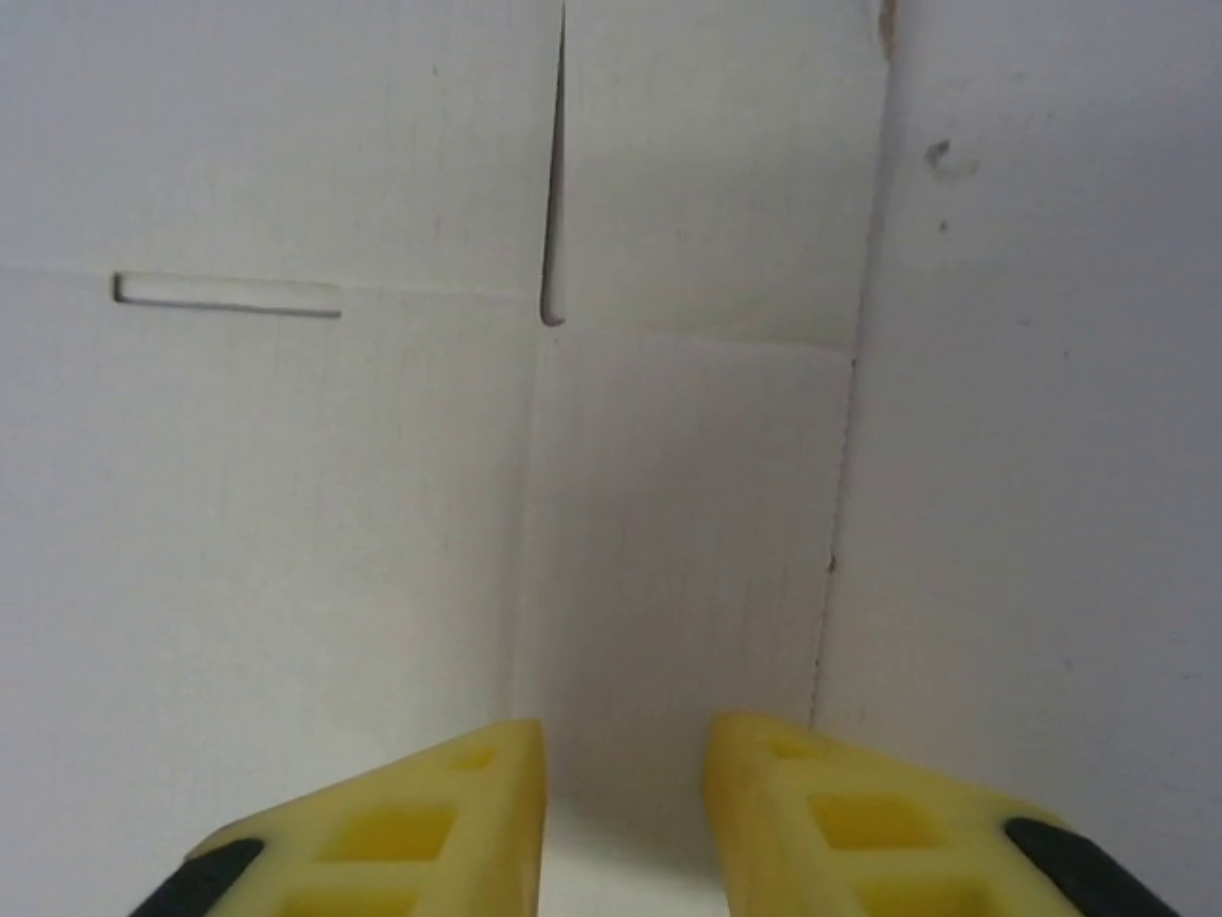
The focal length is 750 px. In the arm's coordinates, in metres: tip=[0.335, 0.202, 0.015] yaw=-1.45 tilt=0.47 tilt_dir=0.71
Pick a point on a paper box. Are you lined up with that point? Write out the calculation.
Paper box: at (669, 518)
Where the gripper would land: (622, 741)
Offset right in the image ≈ 0.007 m
Offset up in the image ≈ 0.029 m
Image right, in the arm's axes = (cos(yaw), sin(yaw)) = (cos(-1.45), sin(-1.45)) = (0.121, -0.993)
Image up, in the arm's axes = (-sin(yaw), cos(yaw)) = (0.993, 0.121)
Move = offset right × image right + offset up × image up = 0.007 × (0.121, -0.993) + 0.029 × (0.993, 0.121) = (0.030, -0.003) m
Goal = tip + move = (0.335, 0.202) + (0.030, -0.003) = (0.365, 0.199) m
Length of the move = √(0.030² + (-0.003)²) = 0.030 m
Lined up (within 0.02 m)? 0.030 ≥ 0.02, so no
